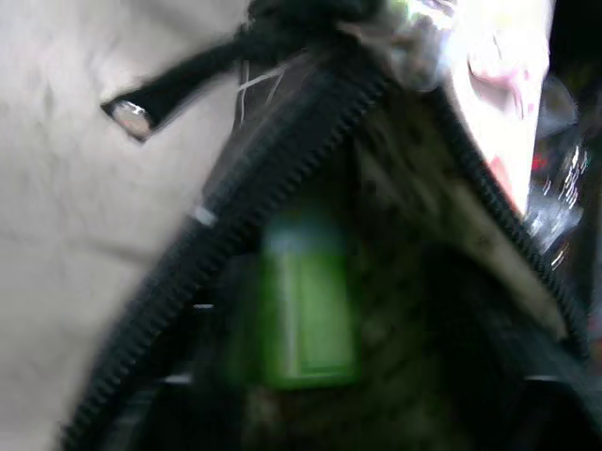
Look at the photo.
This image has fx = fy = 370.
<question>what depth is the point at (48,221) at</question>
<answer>Maybe 131 mm.</answer>
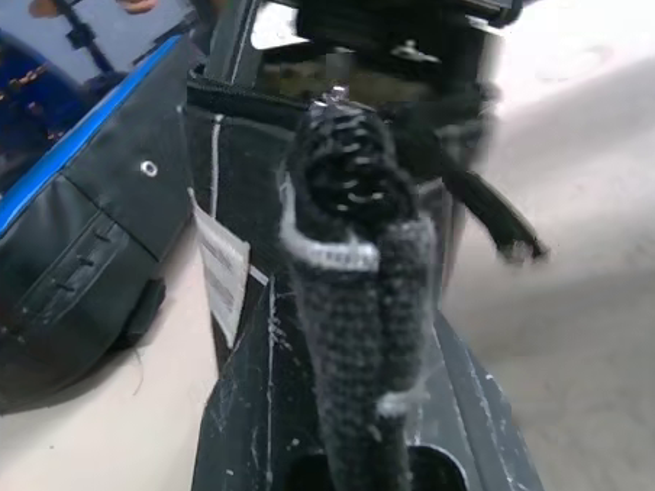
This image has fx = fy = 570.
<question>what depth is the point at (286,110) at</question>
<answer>Maybe 113 mm.</answer>
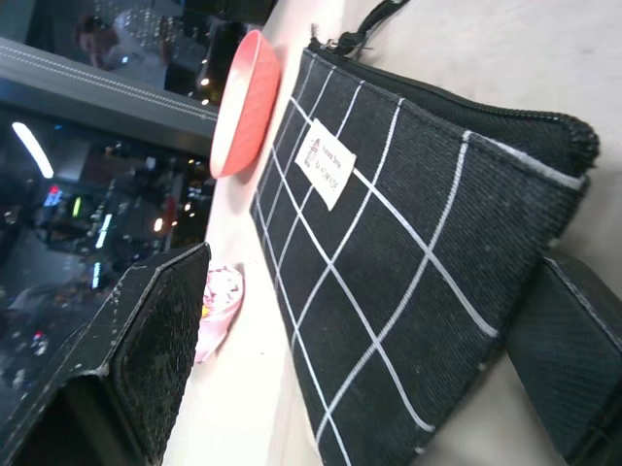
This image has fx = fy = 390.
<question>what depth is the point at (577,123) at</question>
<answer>Maybe 75 mm.</answer>
